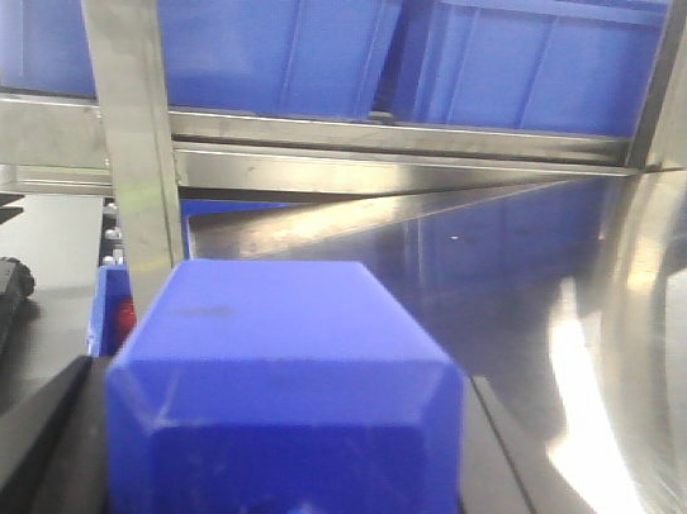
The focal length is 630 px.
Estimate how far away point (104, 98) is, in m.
0.564
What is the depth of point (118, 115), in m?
0.573
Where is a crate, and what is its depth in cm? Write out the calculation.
Position in the image: (511, 63)
Opposite edges: (394, 51), (652, 69)
Span in pixels = √((652 - 394)² + (69 - 51)²) = 259 px
Actual span ≈ 28.7 cm
Depth = focal length × actual span / span in pixels = 630 × 28.7 / 259 = 69.8 cm
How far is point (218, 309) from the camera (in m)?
0.094
